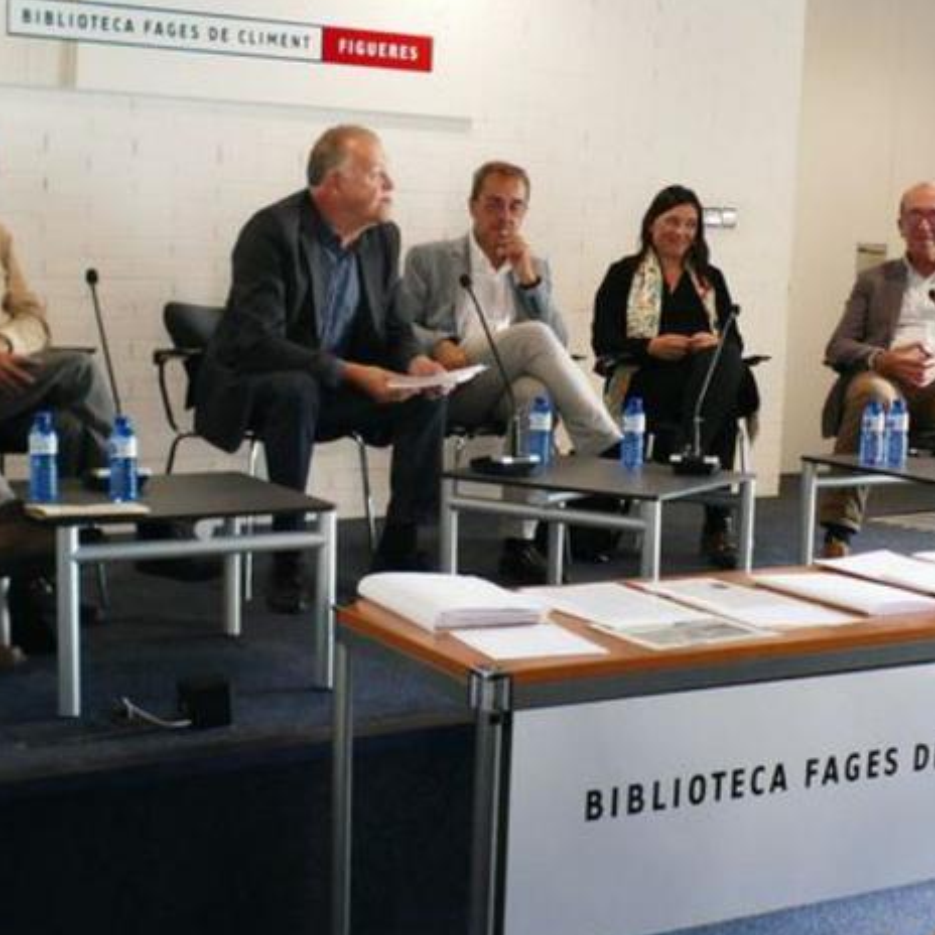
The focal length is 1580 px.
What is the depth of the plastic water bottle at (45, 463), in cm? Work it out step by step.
Edges: (43, 411), (43, 502)
Physical span: about 18.4 cm
Span in pixels = 502 - 411 = 91 px
Distance = focal length * physical span / span in pixels = 1580 * 18.4 / 91 = 319.5 cm
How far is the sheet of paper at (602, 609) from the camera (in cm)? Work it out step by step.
Edges: (521, 590), (705, 616)
Physical span: about 29.5 cm
Span in pixels = sqrt((705 - 521)^2 + (616 - 590)^2) = 186 px
Distance = focal length * physical span / span in pixels = 1580 * 29.5 / 186 = 250.6 cm
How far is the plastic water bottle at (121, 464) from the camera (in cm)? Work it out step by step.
Edges: (123, 414), (123, 502)
Physical span: about 17.2 cm
Span in pixels = 502 - 414 = 88 px
Distance = focal length * physical span / span in pixels = 1580 * 17.2 / 88 = 308.8 cm
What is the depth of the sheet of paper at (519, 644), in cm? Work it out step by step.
Edges: (451, 631), (606, 653)
Physical span: about 22.1 cm
Span in pixels = sqrt((606 - 451)^2 + (653 - 631)^2) = 157 px
Distance = focal length * physical span / span in pixels = 1580 * 22.1 / 157 = 222.4 cm
